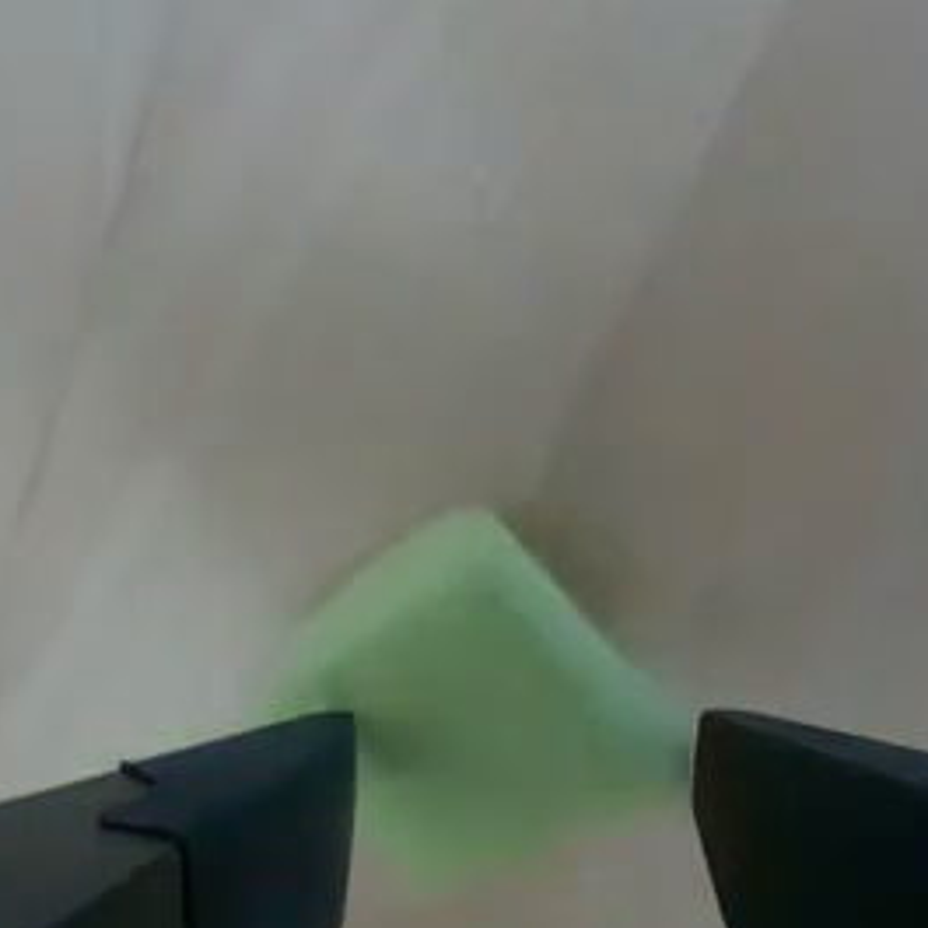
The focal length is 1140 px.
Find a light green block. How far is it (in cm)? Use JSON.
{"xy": [474, 698], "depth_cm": 11.5}
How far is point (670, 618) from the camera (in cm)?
11.8
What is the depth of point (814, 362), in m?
0.105
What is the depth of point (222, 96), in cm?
10.2
